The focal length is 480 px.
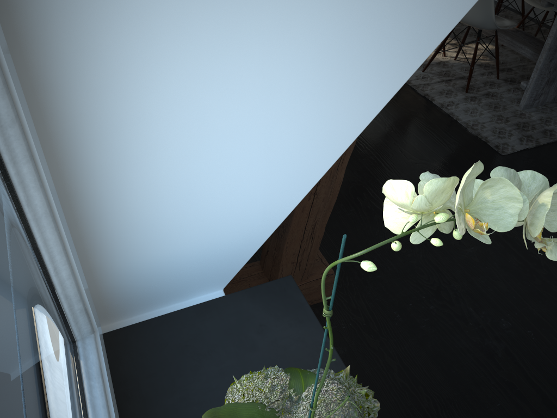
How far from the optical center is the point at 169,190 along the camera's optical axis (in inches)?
24.1

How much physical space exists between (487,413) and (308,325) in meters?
1.23

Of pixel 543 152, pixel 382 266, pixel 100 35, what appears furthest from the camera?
pixel 543 152

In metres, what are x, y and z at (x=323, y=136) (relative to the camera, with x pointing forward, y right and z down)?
(0.66, 0.06, -0.10)

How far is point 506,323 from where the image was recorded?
1924 mm

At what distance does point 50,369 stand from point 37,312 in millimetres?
518

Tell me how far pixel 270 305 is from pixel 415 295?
1.39m

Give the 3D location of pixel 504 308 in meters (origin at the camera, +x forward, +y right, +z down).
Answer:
(1.98, 0.93, 0.41)

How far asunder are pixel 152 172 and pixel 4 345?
4.90 m

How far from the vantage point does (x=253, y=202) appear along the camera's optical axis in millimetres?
686

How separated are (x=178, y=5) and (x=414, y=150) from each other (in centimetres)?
251

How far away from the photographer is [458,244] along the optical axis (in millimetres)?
2246

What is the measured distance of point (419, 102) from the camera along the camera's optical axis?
10.7 ft

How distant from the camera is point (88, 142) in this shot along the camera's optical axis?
53 centimetres

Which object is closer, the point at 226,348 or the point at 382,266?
the point at 226,348

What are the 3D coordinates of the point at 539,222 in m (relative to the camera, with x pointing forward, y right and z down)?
(0.30, 0.16, 0.01)

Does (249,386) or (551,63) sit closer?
(249,386)

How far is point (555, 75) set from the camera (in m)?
3.14

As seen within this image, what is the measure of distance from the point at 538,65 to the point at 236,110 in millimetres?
3080

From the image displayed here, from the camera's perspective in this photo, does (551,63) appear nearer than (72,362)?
Yes

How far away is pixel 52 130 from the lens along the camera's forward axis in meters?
0.50

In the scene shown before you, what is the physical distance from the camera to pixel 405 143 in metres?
2.87

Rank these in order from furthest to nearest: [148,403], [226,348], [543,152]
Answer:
1. [543,152]
2. [226,348]
3. [148,403]
